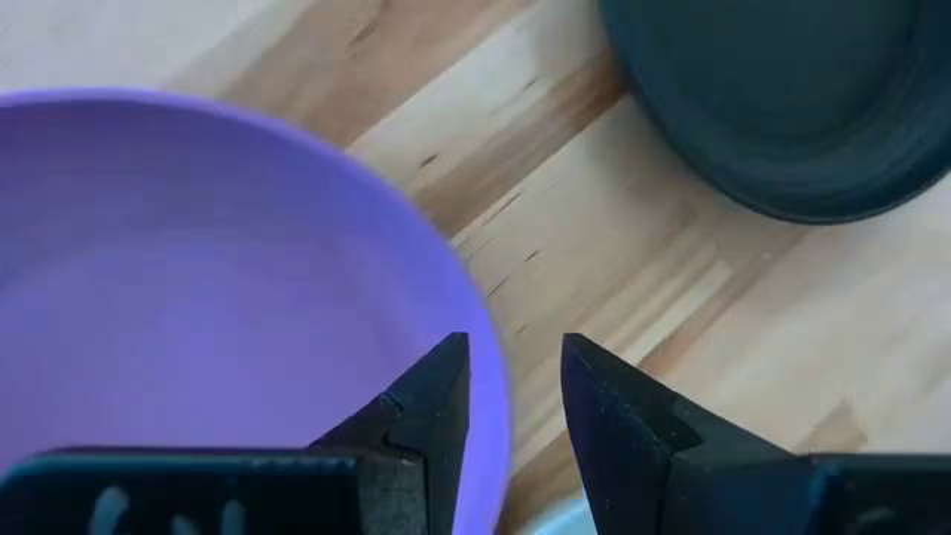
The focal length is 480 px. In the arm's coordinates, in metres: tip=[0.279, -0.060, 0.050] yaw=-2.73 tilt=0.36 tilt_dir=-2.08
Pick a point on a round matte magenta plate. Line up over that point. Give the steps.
Round matte magenta plate: pixel (232, 283)
Where the gripper would land: (469, 312)
Error right in the picture ≈ -0.072 m
Error up in the picture ≈ 0.011 m
Picture right, in the arm's axes = (cos(yaw), sin(yaw)) = (cos(-2.73), sin(-2.73)) = (-0.916, -0.400)
Picture up, in the arm's axes = (-sin(yaw), cos(yaw)) = (0.400, -0.916)
Move = error right × picture right + error up × picture up = -0.072 × (-0.916, -0.400) + 0.011 × (0.400, -0.916) = (0.070, 0.019) m
Goal = tip + move = (0.279, -0.060) + (0.070, 0.019) = (0.349, -0.041) m
Length of the move = √(0.070² + 0.019²) = 0.073 m
Lined up before the move (within 0.02 m)? 0.073 ≥ 0.02, so no
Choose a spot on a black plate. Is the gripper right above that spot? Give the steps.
Black plate: pixel (794, 88)
Where the gripper would land: (469, 312)
Error right in the picture ≈ 0.133 m
Error up in the picture ≈ 0.079 m
Picture right, in the arm's axes = (cos(yaw), sin(yaw)) = (cos(-2.73), sin(-2.73)) = (-0.916, -0.400)
Picture up, in the arm's axes = (-sin(yaw), cos(yaw)) = (0.400, -0.916)
Move = error right × picture right + error up × picture up = 0.133 × (-0.916, -0.400) + 0.079 × (0.400, -0.916) = (-0.090, -0.126) m
Goal = tip + move = (0.279, -0.060) + (-0.090, -0.126) = (0.189, -0.186) m
Length of the move = √((-0.090)² + (-0.126)²) = 0.155 m
Lined up (within 0.02 m)? 0.155 ≥ 0.02, so no
